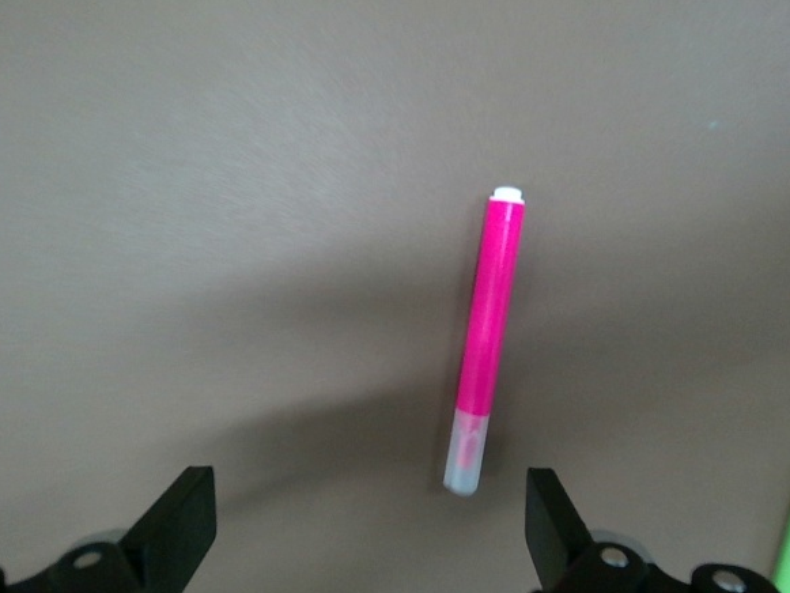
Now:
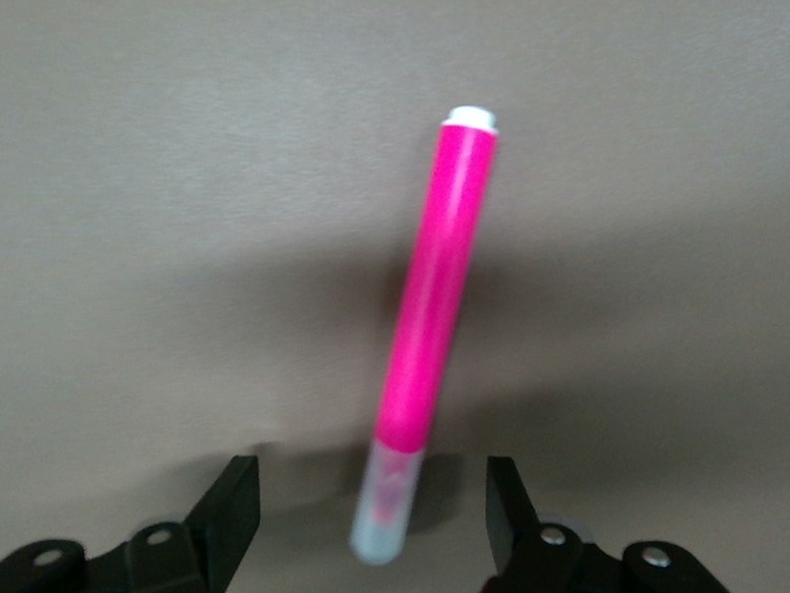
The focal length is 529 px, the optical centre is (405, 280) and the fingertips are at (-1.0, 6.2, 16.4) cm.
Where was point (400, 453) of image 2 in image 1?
[475, 417]
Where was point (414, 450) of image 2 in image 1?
[485, 414]
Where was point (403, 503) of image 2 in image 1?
[478, 452]
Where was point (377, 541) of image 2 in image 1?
[463, 480]
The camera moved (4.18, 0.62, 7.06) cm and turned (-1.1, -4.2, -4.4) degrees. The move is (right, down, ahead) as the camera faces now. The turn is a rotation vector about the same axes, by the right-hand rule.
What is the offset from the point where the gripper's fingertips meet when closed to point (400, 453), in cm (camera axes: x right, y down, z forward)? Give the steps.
Match in image 1: (475, 417)
Lens distortion: small
Without the rotation = (475, 417) rotated by (1.1, 4.2, 4.4) degrees = (504, 414)
Parallax in x = 504 − 400 = 104 px
Pixels from centre = 504 − 405 = 99 px
Depth = (focal length × move right − pixels from centre × move ahead) ÷ parallax = (529 × 4.18 − 99 × 7.06) ÷ 104 = (2211.22 − 698.94) ÷ 104 = 1512.28 ÷ 104 = 14.5 cm
Right of the camera = (x − centre x) × depth ÷ focal length = (400 − 405) × 14.5 ÷ 529 = -0.1 cm
Down from the camera = (y − centre y) × depth ÷ focal length = (453 − 280) × 14.5 ÷ 529 = 4.7 cm
Offset = (right, down, depth) − fingertips = (-0.1, 4.7, 14.5) − (-1.0, 6.2, 16.4) = (0.9, -1.5, -1.9) cm
Between the fingers? maybe
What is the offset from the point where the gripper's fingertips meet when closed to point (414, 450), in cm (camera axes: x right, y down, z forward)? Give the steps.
Match in image 1: (485, 414)
Lens distortion: small
Without the rotation = (485, 414) rotated by (1.1, 4.2, 4.4) degrees = (514, 412)
Parallax in x = 514 − 414 = 100 px
Pixels from centre = 514 − 405 = 109 px
Depth = (focal length × move right − pixels from centre × move ahead) ÷ parallax = (529 × 4.18 − 109 × 7.06) ÷ 100 = (2211.22 − 769.54) ÷ 100 = 1441.68 ÷ 100 = 14.4 cm
Right of the camera = (x − centre x) × depth ÷ focal length = (414 − 405) × 14.4 ÷ 529 = 0.2 cm
Down from the camera = (y − centre y) × depth ÷ focal length = (450 − 280) × 14.4 ÷ 529 = 4.6 cm
Offset = (right, down, depth) − fingertips = (0.2, 4.6, 14.4) − (-1.0, 6.2, 16.4) = (1.2, -1.6, -2.0) cm
Between the fingers? maybe
